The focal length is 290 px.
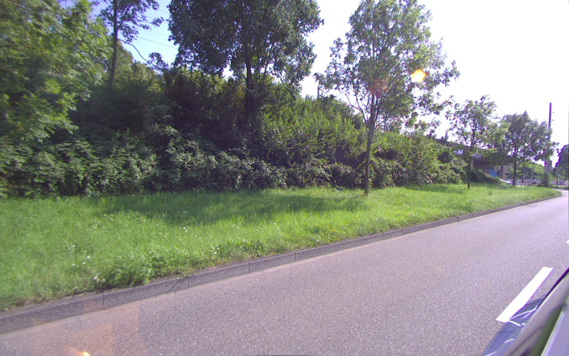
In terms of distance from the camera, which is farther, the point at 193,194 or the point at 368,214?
the point at 193,194

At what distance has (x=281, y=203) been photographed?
955 centimetres

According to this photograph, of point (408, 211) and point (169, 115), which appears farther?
point (169, 115)

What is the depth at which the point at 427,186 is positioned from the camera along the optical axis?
820 inches

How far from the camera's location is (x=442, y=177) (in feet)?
85.8

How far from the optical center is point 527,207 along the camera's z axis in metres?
15.0

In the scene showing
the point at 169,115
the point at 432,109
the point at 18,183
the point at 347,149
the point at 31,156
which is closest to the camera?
the point at 18,183

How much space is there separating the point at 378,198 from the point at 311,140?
4.53 metres

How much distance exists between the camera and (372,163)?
692 inches

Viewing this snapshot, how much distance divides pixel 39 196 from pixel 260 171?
7.64 m

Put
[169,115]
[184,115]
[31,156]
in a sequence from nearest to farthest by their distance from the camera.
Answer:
[31,156] < [169,115] < [184,115]

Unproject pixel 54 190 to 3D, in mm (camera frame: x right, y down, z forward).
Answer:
(-6466, 424, 8406)

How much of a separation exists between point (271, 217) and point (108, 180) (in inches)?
222

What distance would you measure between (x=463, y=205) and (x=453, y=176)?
55.9ft

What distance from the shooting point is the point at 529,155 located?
114 ft

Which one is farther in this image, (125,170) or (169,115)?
(169,115)

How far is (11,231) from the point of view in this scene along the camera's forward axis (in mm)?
5540

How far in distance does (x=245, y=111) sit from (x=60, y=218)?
11880 mm

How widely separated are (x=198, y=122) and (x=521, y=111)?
116 feet

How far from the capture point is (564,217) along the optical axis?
36.8 ft

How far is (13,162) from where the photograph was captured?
8.50m

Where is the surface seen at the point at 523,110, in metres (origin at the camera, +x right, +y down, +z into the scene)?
(27.41, -6.93, 33.16)

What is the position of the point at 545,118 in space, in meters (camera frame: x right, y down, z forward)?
(28.17, -5.70, 31.26)
